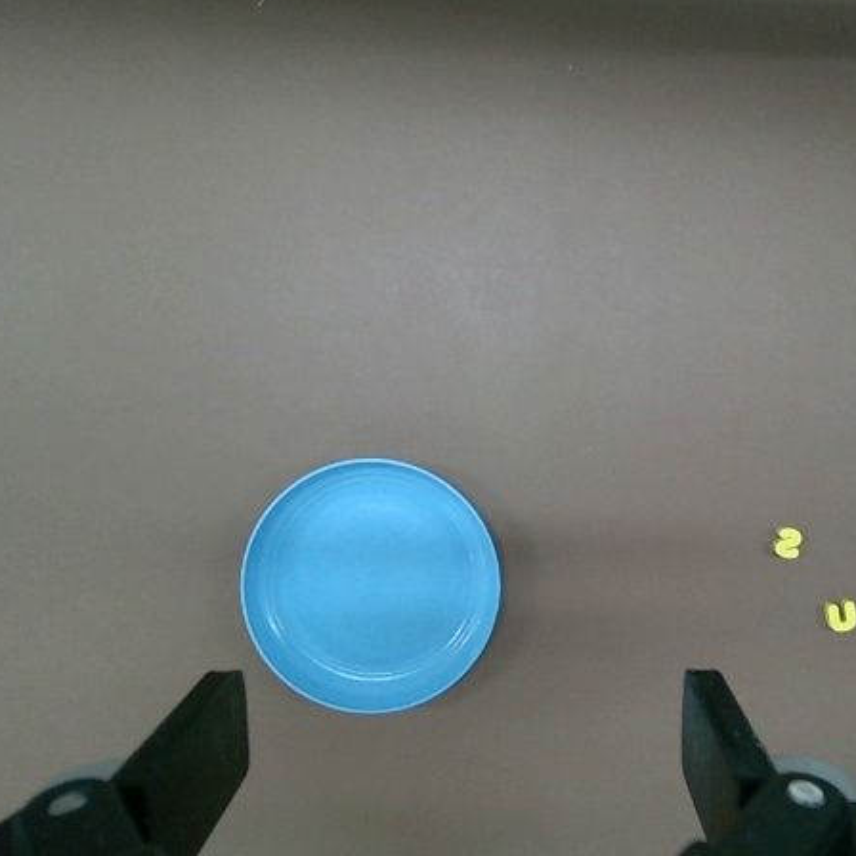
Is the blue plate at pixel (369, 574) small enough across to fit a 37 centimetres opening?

Yep.

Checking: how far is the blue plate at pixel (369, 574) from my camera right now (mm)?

About 587 millimetres.

